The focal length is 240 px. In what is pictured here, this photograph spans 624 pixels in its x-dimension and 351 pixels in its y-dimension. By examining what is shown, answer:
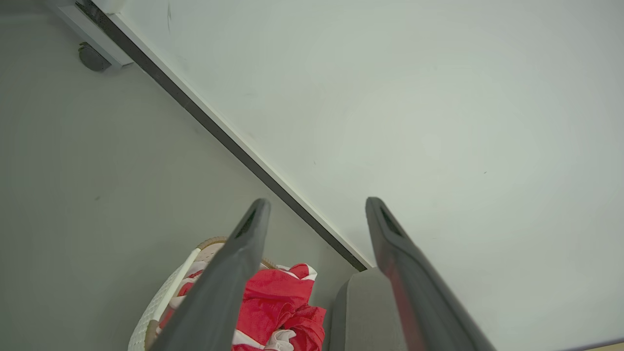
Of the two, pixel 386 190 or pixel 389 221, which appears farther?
pixel 386 190

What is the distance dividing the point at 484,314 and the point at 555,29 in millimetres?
1208

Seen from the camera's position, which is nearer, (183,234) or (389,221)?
(389,221)

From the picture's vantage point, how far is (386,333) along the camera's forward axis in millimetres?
558

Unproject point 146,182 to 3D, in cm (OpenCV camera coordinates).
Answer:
(-37.6, -0.8, 52.8)

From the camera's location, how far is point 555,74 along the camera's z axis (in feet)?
1.770

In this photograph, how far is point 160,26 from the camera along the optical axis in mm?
602

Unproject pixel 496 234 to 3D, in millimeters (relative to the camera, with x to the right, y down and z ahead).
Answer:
(661, 176, 840)

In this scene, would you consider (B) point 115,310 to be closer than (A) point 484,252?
Yes

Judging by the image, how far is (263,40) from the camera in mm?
593

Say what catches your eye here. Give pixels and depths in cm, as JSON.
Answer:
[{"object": "clothing", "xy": [278, 302], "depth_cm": 47.2}, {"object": "seat", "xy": [363, 312], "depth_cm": 63.8}, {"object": "basket", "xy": [161, 302], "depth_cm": 30.1}]

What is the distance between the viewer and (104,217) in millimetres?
434

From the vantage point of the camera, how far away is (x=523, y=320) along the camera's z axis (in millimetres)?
1125

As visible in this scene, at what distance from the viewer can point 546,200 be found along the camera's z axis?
733 mm

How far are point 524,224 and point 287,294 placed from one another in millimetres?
849

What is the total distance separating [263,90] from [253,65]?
0.218ft

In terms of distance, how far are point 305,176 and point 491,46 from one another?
596 millimetres

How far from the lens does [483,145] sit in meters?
0.665
